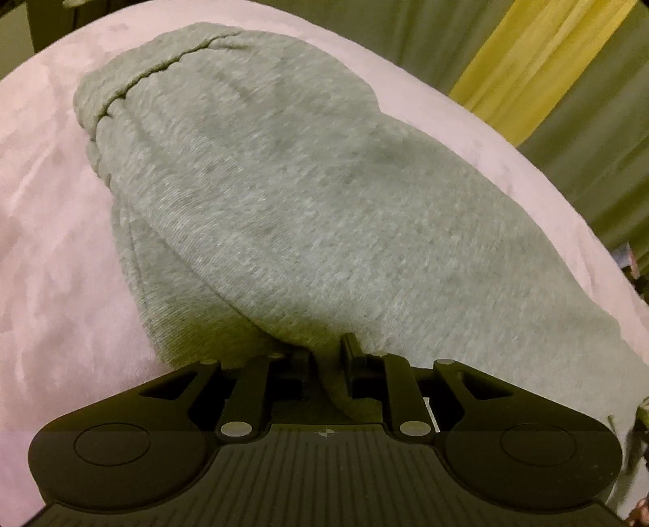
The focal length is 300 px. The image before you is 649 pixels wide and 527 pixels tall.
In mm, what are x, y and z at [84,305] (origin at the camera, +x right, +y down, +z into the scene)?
(-142, 20, 134)

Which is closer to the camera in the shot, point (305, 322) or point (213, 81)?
point (305, 322)

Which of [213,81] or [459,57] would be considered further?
[459,57]

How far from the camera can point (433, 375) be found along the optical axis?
0.300 feet

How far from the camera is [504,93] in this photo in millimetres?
780

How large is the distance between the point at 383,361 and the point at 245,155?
140 millimetres

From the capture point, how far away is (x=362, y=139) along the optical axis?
0.199 m

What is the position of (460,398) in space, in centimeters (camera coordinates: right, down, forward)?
(3.5, 3.4, 7.0)

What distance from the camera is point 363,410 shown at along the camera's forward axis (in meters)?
0.129

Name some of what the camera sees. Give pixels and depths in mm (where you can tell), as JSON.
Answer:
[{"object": "pink bedspread", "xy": [49, 243]}, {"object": "grey pants", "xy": [284, 195], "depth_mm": 165}]

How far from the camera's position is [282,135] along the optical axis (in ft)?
0.597

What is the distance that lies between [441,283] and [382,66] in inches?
13.07

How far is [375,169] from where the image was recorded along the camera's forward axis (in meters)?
0.191

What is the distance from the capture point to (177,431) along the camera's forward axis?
0.055m

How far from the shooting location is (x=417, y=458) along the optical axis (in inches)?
2.02

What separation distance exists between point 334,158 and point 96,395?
20.2 centimetres

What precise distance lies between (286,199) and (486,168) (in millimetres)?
252

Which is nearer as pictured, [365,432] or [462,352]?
[365,432]
